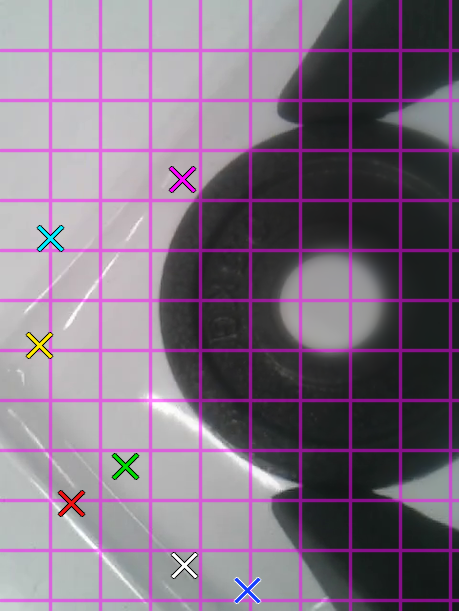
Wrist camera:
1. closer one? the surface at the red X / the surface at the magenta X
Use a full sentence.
Of the two, the surface at the red X and the surface at the magenta X, the one nearest the camera is the surface at the magenta X.
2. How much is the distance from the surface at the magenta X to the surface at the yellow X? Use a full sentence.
The 3D distance between the surface at the magenta X and the surface at the yellow X comes to 101 millimetres.
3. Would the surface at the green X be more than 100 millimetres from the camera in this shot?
Yes
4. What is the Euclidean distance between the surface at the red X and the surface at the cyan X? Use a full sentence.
The real-world distance between the surface at the red X and the surface at the cyan X is approximately 125 millimetres.
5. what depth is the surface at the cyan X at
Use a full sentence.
From the look of it, the surface at the cyan X is 213 millimetres from the camera.
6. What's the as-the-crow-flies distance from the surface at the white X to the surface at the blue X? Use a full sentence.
A string stretched from the surface at the white X to the surface at the blue X would measure 30 millimetres.
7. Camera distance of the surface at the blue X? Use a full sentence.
The surface at the blue X lies at roughly 211 millimetres from the camera.
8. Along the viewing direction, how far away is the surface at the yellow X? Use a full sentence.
From the lens, the surface at the yellow X is about 220 millimetres away.
